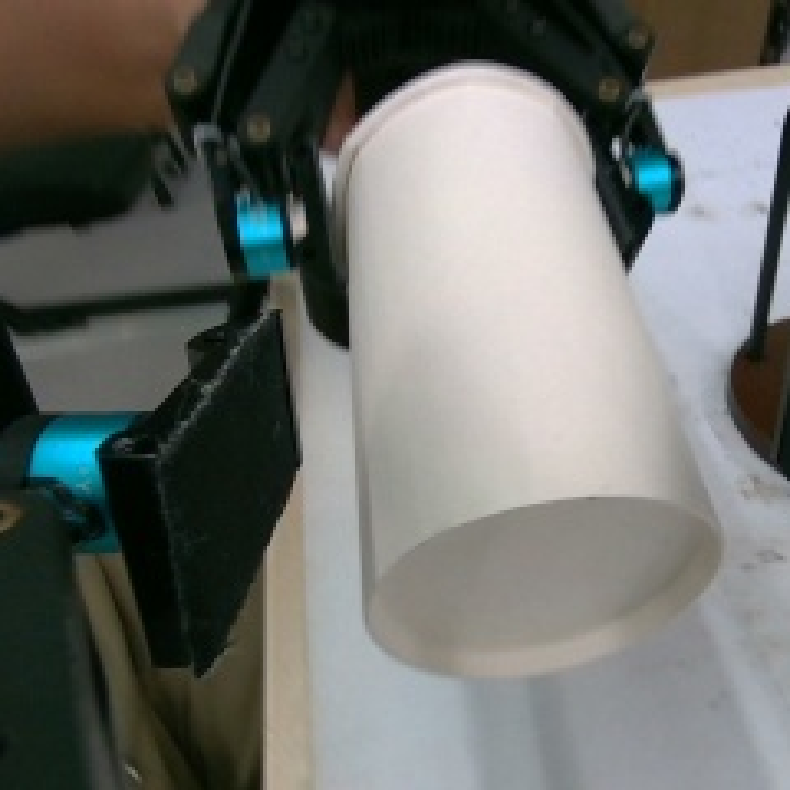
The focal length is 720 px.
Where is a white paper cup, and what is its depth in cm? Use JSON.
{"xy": [541, 541], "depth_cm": 9.5}
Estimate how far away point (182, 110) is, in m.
0.160
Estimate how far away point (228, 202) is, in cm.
14.5
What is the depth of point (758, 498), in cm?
27.0
